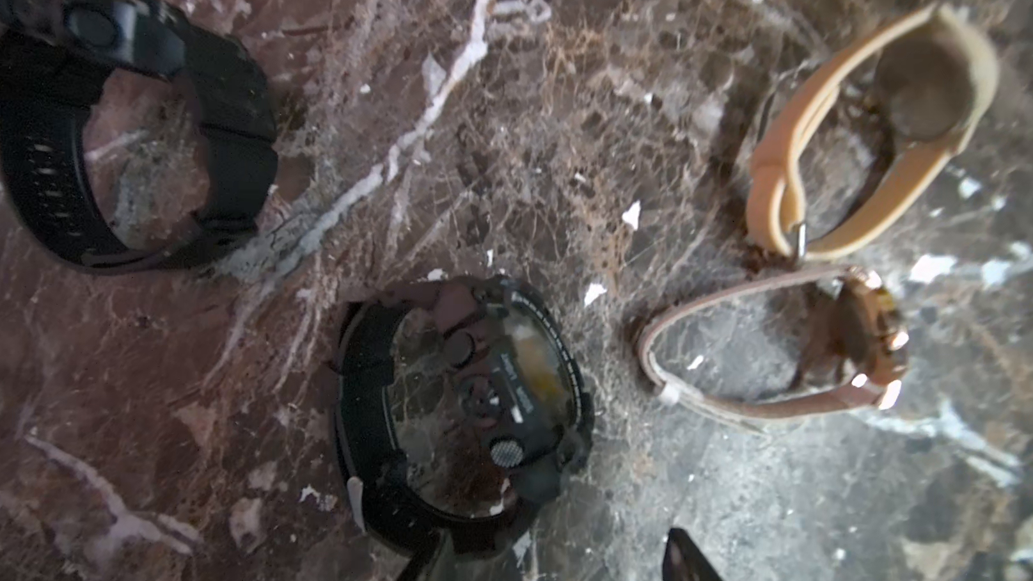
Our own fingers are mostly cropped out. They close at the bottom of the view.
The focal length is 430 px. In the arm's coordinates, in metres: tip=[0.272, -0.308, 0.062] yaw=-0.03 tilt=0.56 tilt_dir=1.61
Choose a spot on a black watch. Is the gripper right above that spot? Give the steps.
Black watch: pixel (77, 32)
Spot straight below the gripper: (562, 483)
Error right in the image ≈ -0.120 m
Error up in the image ≈ 0.116 m
Image right, in the arm's axes = (cos(yaw), sin(yaw)) = (cos(-0.03), sin(-0.03)) = (1.000, -0.030)
Image up, in the arm's axes = (-sin(yaw), cos(yaw)) = (0.030, 1.000)
Move = error right × image right + error up × image up = -0.120 × (1.000, -0.030) + 0.116 × (0.030, 1.000) = (-0.117, 0.120) m
Goal = tip + move = (0.272, -0.308) + (-0.117, 0.120) = (0.155, -0.188) m
Distance to move = √((-0.117)² + 0.120²) = 0.168 m
Lined up (within 0.02 m)? 0.168 ≥ 0.02, so no
